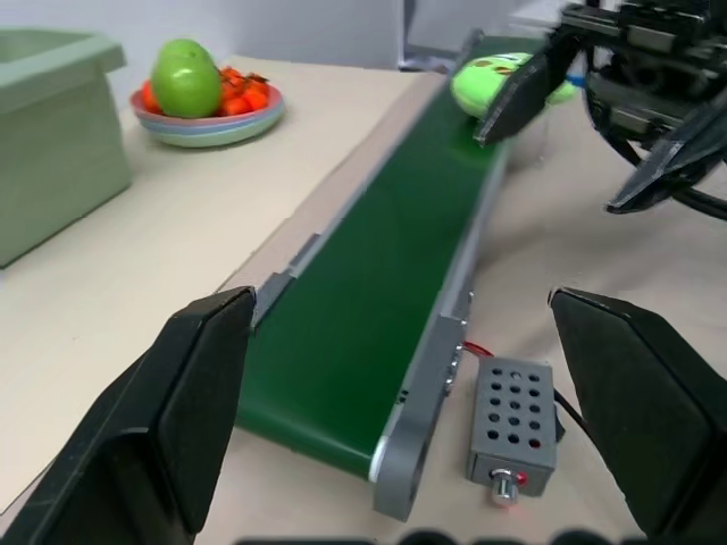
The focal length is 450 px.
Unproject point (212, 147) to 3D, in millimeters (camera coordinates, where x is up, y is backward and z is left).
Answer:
(151, -528, 179)

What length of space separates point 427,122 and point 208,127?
0.254 m

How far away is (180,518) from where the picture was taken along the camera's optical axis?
6.7cm

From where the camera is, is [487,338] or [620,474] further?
[487,338]

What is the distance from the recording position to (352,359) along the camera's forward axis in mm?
213

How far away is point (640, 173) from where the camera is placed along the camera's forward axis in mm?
155

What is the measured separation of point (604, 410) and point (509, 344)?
213 mm

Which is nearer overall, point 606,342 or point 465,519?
point 606,342

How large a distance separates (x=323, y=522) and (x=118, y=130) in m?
0.382

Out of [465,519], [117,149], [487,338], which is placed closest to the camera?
[465,519]

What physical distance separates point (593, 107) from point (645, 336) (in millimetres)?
189

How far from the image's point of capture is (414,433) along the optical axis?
0.590 feet

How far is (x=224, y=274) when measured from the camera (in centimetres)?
35.4

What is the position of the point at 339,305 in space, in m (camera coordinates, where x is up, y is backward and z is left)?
(-0.017, -0.240, 0.013)

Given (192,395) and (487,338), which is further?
(487,338)

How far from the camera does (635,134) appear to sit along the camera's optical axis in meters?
0.209

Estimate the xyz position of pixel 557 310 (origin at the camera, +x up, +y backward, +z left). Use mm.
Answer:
(-8, -103, -45)

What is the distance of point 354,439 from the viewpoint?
0.601ft

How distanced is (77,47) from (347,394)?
0.366 metres

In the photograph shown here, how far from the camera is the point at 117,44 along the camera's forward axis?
0.371 meters

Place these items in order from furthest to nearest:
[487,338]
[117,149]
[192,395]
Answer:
[117,149], [487,338], [192,395]

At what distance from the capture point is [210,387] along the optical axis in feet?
0.239

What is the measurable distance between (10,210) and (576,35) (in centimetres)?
40.4
